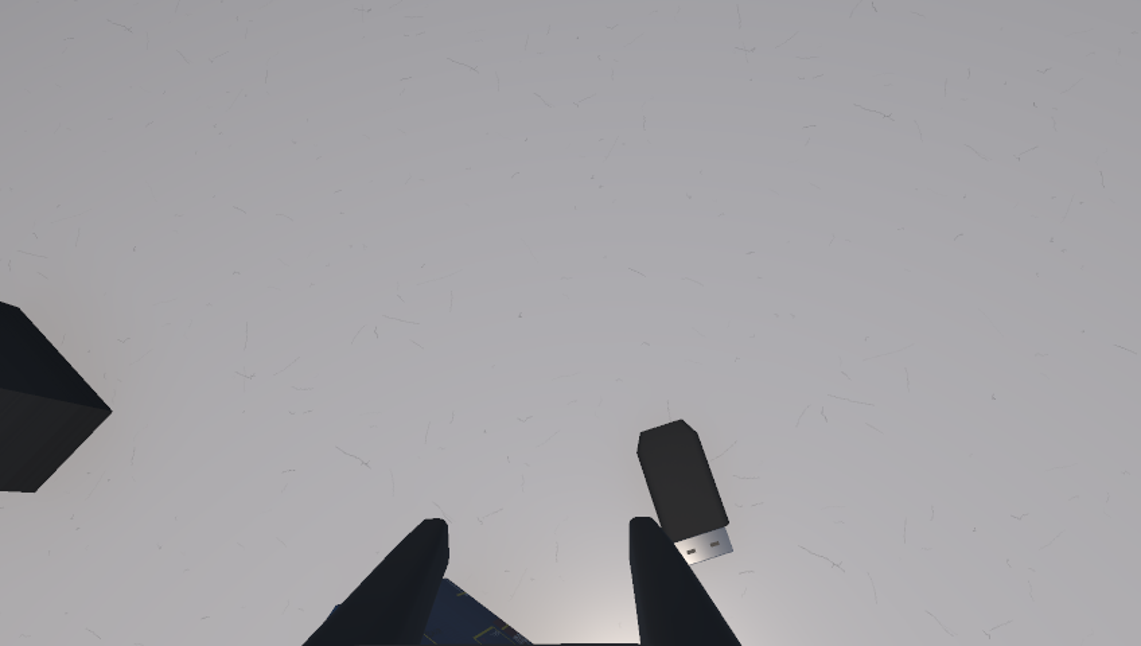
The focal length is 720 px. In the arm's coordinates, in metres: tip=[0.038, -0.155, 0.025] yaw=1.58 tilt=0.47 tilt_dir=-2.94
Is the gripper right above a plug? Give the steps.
Plug: pixel (684, 491)
Spot straight below the gripper: (580, 535)
Error right in the picture ≈ 0.035 m
Error up in the picture ≈ 0.013 m
Picture right, in the arm's axes = (cos(yaw), sin(yaw)) = (cos(1.58), sin(1.58)) = (-0.009, 1.000)
Picture up, in the arm's axes = (-sin(yaw), cos(yaw)) = (-1.000, -0.009)
Move = error right × picture right + error up × picture up = 0.035 × (-0.009, 1.000) + 0.013 × (-1.000, -0.009) = (-0.013, 0.035) m
Target = tip + move = (0.038, -0.155) + (-0.013, 0.035) = (0.025, -0.120) m
Distance to move = √((-0.013)² + 0.035²) = 0.037 m
Lined up (within 0.02 m)? 0.037 ≥ 0.02, so no
